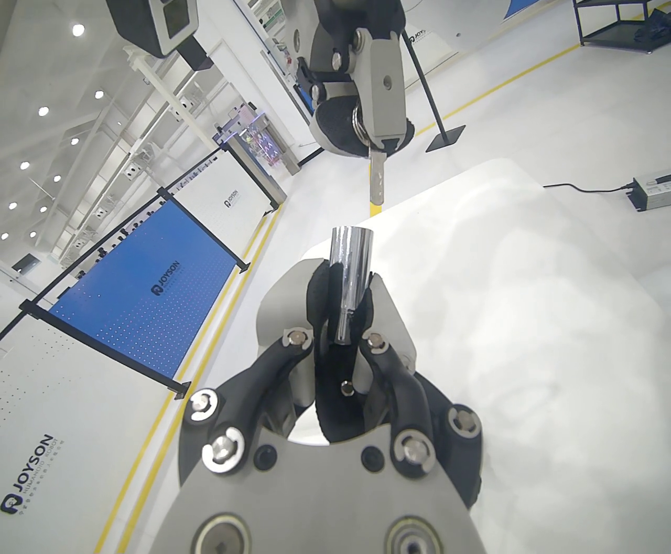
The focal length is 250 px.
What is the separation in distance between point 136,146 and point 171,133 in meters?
0.744

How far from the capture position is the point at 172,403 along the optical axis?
6.572 ft

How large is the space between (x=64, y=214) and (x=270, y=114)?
4.602m

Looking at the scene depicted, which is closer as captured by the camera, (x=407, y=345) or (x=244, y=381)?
(x=244, y=381)

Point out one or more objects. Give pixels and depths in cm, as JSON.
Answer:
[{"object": "chrome lock", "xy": [350, 257], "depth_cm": 10.6}]

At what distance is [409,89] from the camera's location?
4.051m

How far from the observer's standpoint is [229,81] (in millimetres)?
4231

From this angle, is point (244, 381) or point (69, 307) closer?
point (244, 381)

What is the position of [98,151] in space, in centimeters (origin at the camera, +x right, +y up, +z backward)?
(-439.3, 255.9, -463.9)

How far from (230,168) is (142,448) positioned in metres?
3.284

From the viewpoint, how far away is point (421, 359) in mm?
368

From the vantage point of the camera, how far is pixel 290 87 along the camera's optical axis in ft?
14.398

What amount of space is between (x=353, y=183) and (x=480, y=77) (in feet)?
6.184

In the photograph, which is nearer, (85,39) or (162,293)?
(162,293)

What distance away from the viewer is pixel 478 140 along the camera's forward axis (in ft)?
6.177

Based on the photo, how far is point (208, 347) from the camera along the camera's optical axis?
226.8 cm

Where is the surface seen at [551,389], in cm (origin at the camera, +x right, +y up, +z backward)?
(24.9, -11.6, -25.4)

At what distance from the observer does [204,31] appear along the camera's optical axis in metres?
3.689
